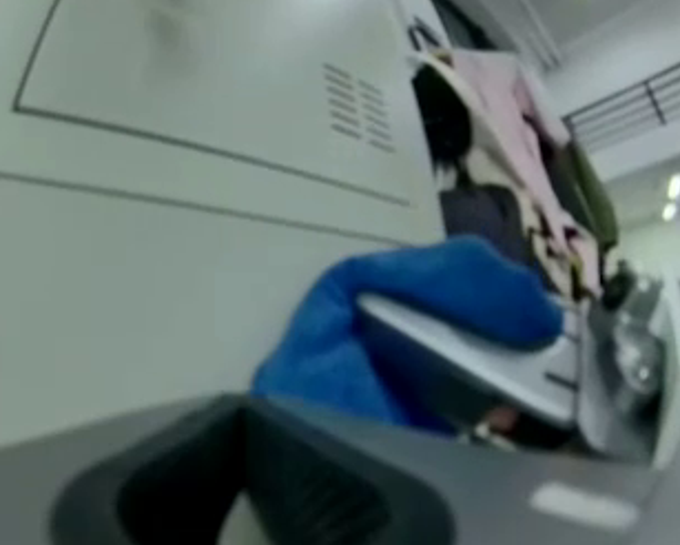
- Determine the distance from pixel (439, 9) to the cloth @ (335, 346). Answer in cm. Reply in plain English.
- Around 458.5 centimeters, point to point.
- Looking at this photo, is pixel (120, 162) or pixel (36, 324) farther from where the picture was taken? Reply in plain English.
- That would be pixel (120, 162).
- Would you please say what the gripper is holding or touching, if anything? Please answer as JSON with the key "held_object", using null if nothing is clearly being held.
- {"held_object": null}
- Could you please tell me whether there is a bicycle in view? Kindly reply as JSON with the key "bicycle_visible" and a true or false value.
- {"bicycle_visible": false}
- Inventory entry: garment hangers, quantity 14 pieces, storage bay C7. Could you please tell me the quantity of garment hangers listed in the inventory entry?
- The inventory entry lists 14 pieces.
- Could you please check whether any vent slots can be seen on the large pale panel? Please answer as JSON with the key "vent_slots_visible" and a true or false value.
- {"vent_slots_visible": true}
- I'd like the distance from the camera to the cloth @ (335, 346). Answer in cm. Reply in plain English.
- I'd estimate 16.4 centimeters.
